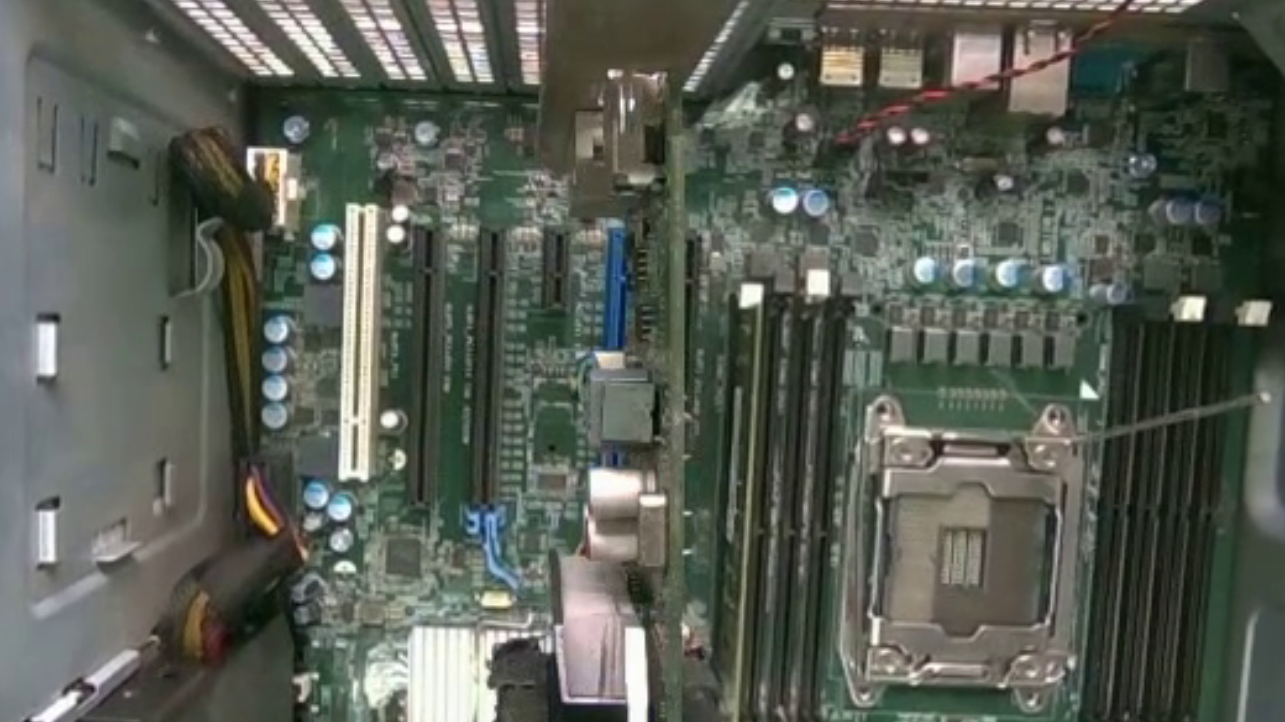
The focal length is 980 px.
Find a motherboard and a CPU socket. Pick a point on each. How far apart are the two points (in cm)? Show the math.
Motherboard: pixel (497, 438), depth ≈ 31.5 cm
CPU socket: pixel (957, 532), depth ≈ 31.5 cm
Offset across the image ≈ 15.2 cm
Depth offset = 31.5 − 31.5 = 0.0 cm
Distance = √(offset across the image² + depth offset²) = √(15.2² + 0.0²) = 15.2 cm
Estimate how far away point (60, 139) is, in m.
0.199
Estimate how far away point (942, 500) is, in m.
0.313
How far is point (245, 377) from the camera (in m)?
0.306
